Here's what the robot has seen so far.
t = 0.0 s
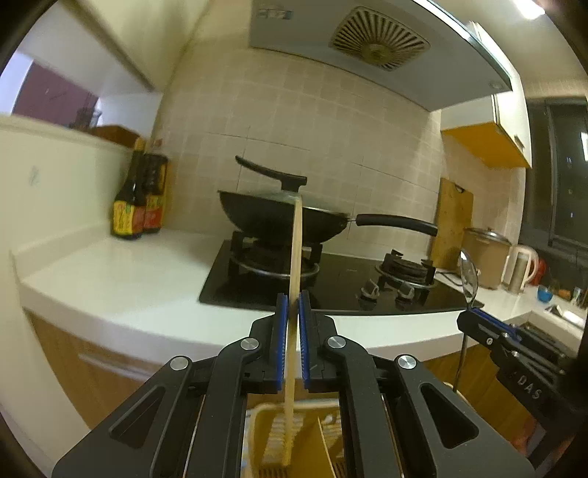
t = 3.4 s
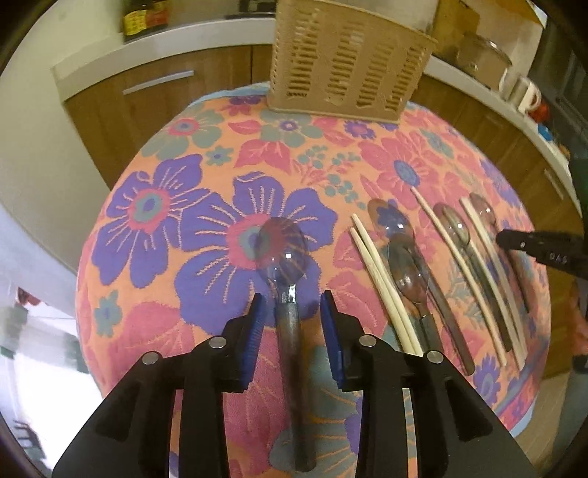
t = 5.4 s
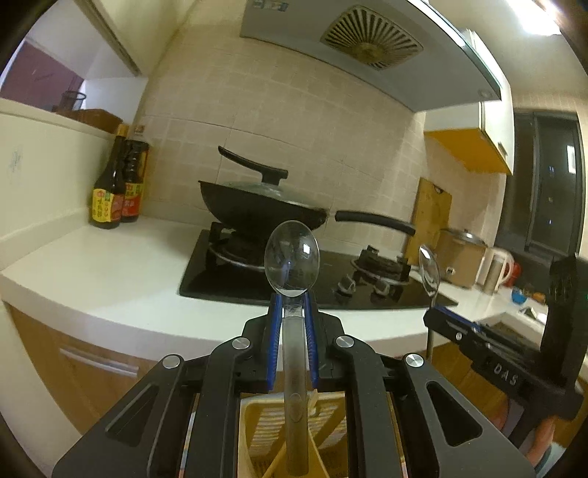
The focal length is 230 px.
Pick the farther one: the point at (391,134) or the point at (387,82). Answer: The point at (391,134), it's more distant.
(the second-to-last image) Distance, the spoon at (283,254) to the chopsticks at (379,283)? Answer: I get 0.067 m.
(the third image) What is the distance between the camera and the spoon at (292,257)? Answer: Estimated at 0.129 m.
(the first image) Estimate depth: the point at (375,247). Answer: Estimated at 0.924 m.
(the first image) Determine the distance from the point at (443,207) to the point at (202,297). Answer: It's about 1.106 m.
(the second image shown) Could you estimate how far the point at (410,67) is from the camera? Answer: It's about 0.182 m away.
